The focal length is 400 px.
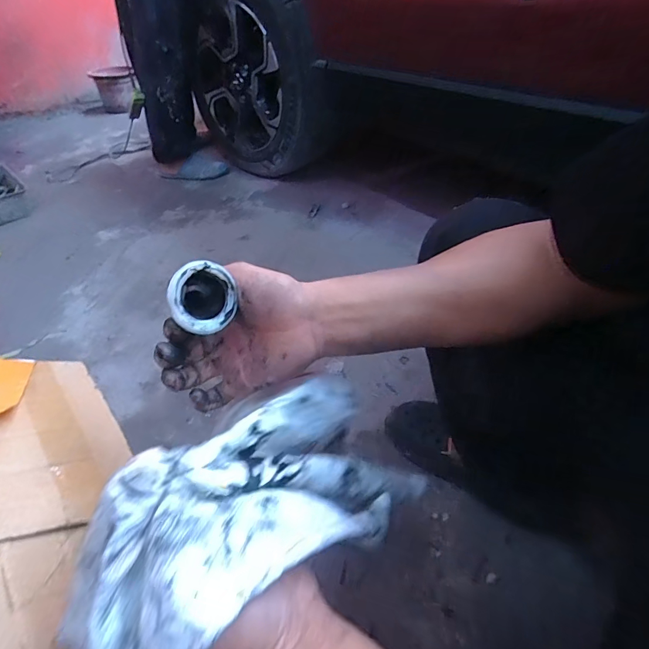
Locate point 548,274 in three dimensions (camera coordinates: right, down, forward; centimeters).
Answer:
(17.6, -4.4, 34.5)

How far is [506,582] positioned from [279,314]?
1.782 ft

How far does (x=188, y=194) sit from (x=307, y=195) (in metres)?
0.43

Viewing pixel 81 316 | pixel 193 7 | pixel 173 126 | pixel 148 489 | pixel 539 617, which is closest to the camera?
pixel 148 489

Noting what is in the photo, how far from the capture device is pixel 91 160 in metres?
1.56

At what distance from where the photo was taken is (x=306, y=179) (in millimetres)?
1452

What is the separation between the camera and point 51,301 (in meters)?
0.98

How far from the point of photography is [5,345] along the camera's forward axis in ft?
2.88

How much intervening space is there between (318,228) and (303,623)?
3.675 ft

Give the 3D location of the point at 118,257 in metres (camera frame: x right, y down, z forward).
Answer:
(-0.618, -0.206, 1.129)

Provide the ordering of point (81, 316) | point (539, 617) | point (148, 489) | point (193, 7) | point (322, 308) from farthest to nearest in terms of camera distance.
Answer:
1. point (193, 7)
2. point (81, 316)
3. point (539, 617)
4. point (322, 308)
5. point (148, 489)

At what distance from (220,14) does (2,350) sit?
1.10m

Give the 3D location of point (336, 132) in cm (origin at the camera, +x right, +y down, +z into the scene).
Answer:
(3.2, -59.9, 120.3)

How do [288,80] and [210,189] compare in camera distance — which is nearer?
[288,80]

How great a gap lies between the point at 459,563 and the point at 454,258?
484 millimetres

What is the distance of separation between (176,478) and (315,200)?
1.23 metres

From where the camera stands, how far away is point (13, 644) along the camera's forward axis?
260 mm

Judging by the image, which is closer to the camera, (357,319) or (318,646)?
(318,646)

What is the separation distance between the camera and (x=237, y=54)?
1.18m

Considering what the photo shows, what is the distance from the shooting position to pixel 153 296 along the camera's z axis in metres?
1.01

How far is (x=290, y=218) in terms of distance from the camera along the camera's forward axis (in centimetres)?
126.9

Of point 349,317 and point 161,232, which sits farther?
point 161,232

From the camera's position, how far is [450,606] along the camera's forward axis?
61.0 centimetres
